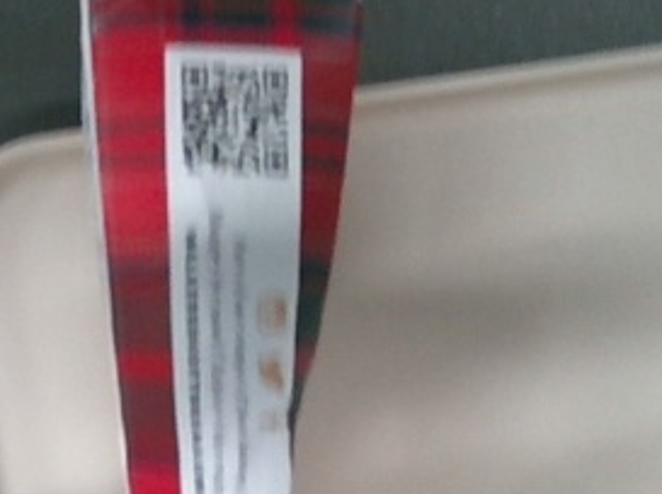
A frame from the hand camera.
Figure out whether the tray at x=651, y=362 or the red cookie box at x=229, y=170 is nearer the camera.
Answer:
The red cookie box
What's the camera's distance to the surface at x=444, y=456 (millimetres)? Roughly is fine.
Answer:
Approximately 258 mm
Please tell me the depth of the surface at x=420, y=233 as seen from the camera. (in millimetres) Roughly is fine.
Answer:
Approximately 258 mm
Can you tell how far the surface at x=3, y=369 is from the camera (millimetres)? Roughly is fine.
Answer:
Approximately 233 mm
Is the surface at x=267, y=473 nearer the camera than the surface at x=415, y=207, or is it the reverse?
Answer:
The surface at x=267, y=473
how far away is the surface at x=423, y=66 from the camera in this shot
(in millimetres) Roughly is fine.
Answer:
Approximately 261 mm
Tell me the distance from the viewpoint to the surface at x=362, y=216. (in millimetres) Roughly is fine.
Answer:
Approximately 255 mm
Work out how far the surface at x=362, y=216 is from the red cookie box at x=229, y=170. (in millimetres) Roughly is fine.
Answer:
Approximately 132 mm
